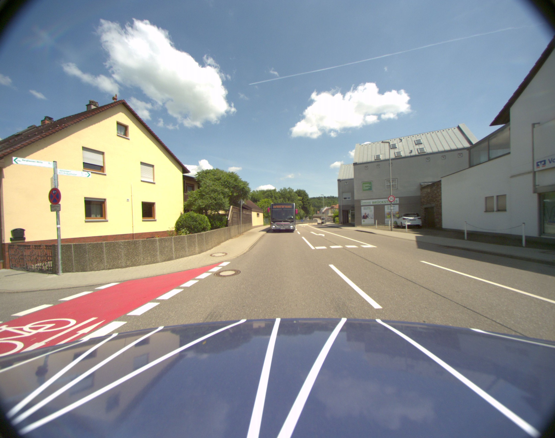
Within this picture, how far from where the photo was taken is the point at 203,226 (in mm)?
11090

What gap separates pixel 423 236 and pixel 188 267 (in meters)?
14.8

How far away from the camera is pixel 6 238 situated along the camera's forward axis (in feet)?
26.3

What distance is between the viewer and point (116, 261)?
22.3ft

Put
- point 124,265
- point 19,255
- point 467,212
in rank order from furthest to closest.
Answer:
point 467,212 > point 19,255 > point 124,265

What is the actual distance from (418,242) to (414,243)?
417 millimetres

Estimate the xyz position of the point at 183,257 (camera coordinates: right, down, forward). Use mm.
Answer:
(-3916, 1478, 8019)

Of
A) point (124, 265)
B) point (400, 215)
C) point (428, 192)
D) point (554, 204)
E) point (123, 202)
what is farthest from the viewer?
point (400, 215)

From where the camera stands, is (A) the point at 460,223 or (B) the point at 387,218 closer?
(A) the point at 460,223

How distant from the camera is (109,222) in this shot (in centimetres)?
1142

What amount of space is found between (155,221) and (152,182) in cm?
277

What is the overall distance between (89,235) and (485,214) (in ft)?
75.7

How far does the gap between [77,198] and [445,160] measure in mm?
31683

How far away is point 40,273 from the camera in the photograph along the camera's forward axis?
23.8 feet

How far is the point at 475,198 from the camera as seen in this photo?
12879mm

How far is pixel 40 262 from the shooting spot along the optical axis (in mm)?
7229

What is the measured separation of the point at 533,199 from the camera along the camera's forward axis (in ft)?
29.8

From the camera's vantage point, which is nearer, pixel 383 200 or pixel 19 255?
pixel 19 255

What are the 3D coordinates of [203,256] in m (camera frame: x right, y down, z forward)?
(-3.40, 1.60, 8.88)

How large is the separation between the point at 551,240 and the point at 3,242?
22933 millimetres

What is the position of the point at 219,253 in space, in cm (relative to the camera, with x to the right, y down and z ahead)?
(-283, 154, 934)

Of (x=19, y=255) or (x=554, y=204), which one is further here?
(x=554, y=204)

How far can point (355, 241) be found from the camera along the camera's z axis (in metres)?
12.5
